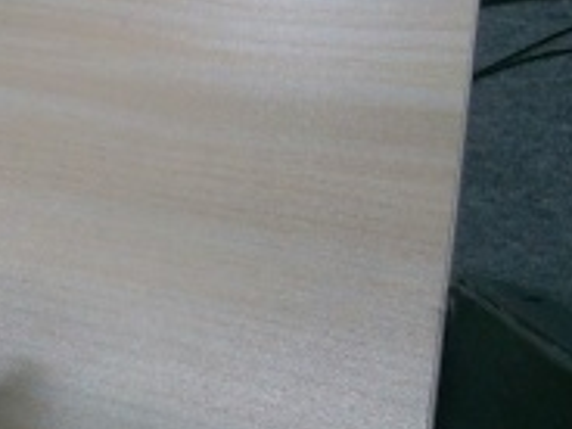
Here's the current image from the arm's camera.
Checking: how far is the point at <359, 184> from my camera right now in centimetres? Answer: approximately 11.9 centimeters
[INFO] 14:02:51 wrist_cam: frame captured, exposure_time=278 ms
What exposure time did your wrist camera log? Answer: The logged exposure time was 278 ms.
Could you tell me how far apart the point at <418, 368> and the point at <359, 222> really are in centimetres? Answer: approximately 2.8 centimeters
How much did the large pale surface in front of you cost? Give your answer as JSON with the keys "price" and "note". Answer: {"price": null, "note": "I can't tell the price from a photo."}
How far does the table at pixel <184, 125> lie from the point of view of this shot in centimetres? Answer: approximately 12.6 centimeters
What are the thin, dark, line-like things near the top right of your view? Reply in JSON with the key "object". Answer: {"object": "cables"}
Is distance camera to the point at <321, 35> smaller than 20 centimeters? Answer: yes
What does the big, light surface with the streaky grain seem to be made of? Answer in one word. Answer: Wood
